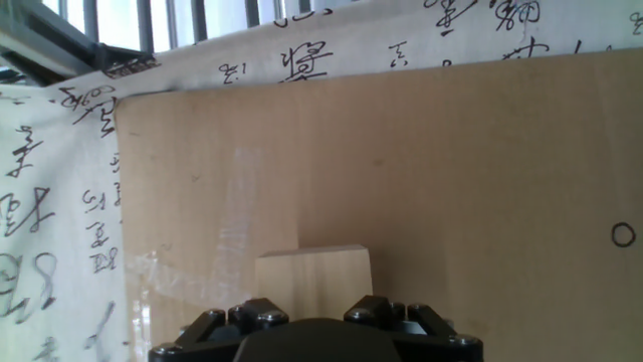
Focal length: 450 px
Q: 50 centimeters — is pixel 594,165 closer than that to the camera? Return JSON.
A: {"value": true}
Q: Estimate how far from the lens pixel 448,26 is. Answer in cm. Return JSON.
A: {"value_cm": 33}
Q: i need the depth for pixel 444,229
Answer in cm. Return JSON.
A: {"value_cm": 32}
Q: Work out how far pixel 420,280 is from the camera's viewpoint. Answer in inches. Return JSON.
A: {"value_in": 12}
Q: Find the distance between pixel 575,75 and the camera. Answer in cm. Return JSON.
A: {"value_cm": 33}
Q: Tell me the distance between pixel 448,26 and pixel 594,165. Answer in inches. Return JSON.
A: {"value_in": 6}
